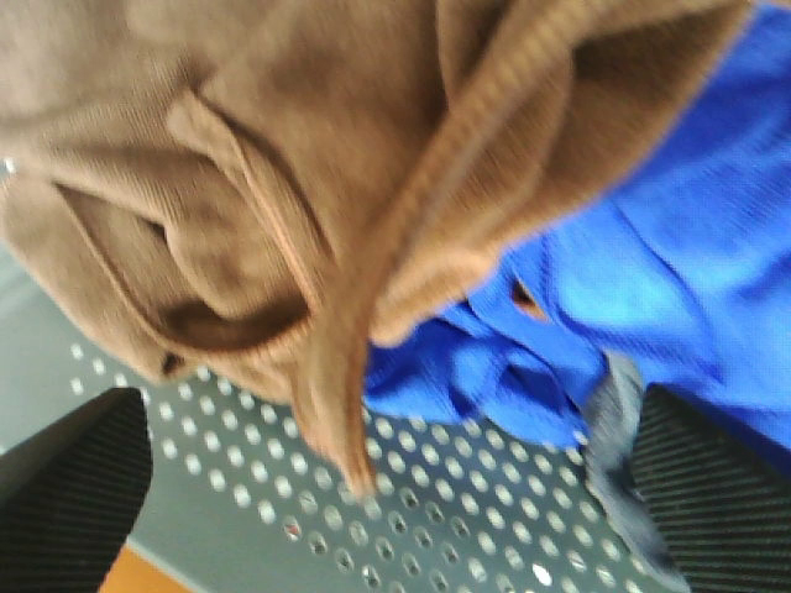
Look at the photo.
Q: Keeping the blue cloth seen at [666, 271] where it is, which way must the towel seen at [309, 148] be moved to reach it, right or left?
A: right
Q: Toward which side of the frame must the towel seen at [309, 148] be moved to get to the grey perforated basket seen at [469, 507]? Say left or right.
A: right
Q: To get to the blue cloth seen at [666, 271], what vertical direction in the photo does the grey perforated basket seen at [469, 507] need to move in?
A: up
